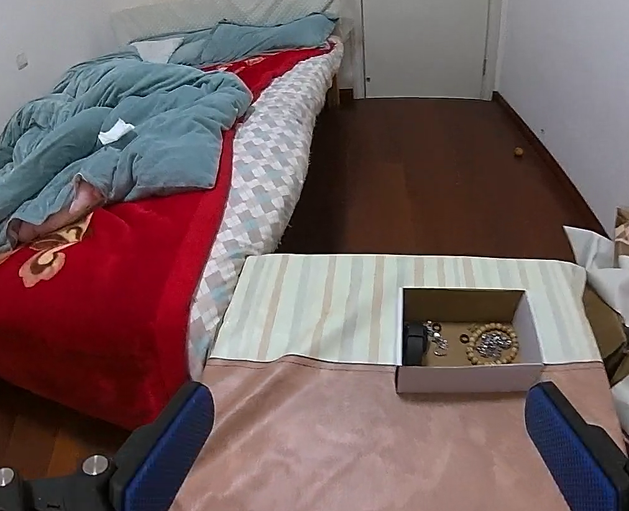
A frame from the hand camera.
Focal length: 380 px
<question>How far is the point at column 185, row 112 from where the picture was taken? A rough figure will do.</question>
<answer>about 86 cm</answer>
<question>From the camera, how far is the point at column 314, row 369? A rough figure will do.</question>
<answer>about 49 cm</answer>
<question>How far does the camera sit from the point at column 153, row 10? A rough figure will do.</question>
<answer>about 191 cm</answer>
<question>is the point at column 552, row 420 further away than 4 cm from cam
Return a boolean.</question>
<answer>true</answer>
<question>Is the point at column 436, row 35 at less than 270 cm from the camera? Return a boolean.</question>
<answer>true</answer>
